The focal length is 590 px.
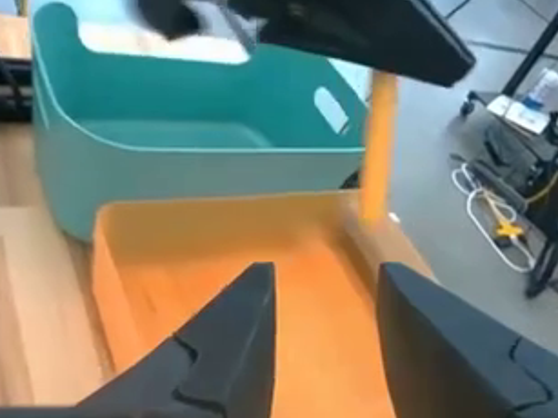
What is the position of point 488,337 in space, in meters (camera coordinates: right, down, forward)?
(0.027, 0.016, 0.076)

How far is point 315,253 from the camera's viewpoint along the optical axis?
0.547 m

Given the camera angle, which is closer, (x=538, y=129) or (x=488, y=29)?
(x=538, y=129)

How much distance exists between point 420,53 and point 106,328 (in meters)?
0.283

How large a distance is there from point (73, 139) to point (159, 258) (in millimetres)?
126

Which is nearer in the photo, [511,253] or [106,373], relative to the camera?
[106,373]

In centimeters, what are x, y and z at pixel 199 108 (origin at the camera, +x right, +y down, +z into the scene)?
(-8.2, -10.3, 59.9)

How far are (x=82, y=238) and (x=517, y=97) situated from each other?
3.010 m

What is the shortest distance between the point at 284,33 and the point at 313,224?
1.069 ft

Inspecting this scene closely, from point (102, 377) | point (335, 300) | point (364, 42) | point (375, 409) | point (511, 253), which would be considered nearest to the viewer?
point (364, 42)

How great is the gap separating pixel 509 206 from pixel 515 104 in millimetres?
721

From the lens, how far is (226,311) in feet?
0.271

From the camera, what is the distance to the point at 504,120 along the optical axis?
110.51 inches

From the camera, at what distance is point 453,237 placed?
2.211 metres

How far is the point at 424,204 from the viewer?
2292mm

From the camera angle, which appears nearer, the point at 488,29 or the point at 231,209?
the point at 231,209

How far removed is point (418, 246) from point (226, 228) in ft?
5.601

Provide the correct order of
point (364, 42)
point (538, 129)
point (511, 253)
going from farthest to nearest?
point (538, 129) > point (511, 253) > point (364, 42)

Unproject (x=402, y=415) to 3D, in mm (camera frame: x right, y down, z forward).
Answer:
(19, 32, 94)

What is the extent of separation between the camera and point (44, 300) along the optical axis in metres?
0.408

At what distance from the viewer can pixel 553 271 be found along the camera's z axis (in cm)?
212.5

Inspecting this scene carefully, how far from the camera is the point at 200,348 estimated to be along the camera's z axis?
0.235 feet

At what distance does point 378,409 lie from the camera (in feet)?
1.479
